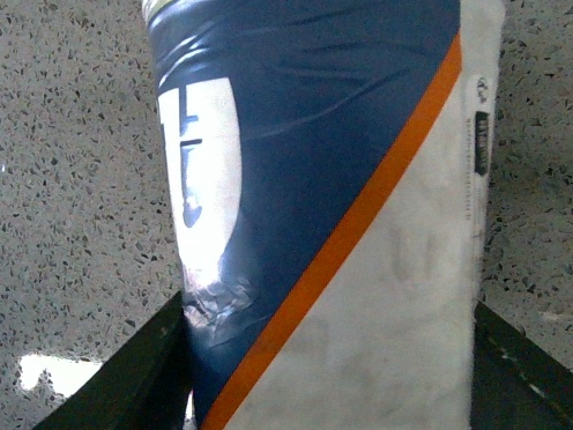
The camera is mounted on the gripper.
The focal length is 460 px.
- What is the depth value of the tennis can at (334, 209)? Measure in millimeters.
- 70mm, roughly.
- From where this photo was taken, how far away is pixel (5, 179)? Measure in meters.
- Looks like 0.171m.
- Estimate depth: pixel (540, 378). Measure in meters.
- The camera is 0.072m from pixel (540, 378).
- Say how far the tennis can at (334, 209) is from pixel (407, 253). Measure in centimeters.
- Close to 1.3cm.
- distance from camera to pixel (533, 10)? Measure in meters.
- 0.118m or so.
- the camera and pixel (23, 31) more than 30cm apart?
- No
